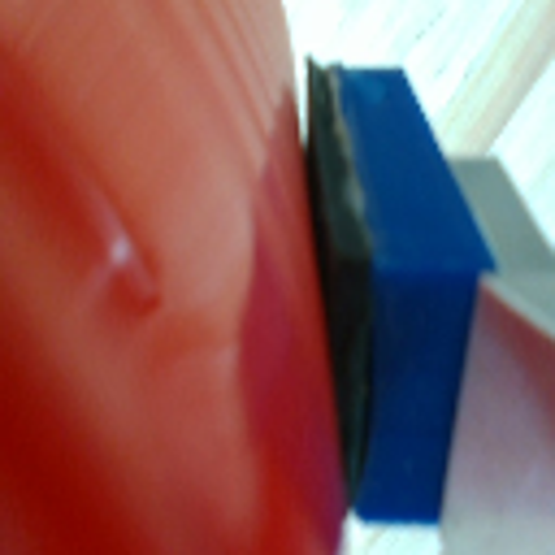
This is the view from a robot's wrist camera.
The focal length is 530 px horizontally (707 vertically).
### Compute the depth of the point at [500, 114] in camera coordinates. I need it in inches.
12 inches.

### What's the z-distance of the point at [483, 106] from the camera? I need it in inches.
12 inches.

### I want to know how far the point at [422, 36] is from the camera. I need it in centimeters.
28 centimeters.

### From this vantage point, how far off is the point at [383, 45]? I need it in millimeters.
278 millimeters.

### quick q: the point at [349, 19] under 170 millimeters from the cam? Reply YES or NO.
NO.

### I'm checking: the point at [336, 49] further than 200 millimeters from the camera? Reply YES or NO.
YES.

